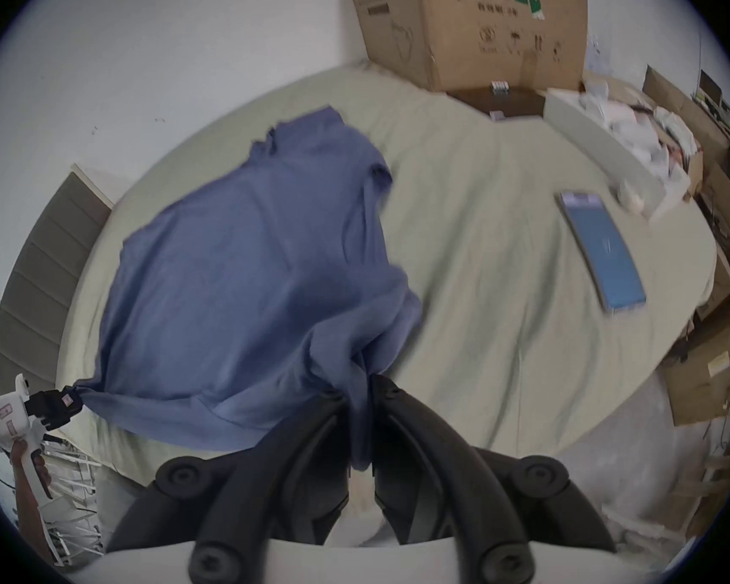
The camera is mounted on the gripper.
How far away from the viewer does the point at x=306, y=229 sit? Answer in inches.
~10.8 inches.
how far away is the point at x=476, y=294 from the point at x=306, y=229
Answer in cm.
~20.0 centimetres.
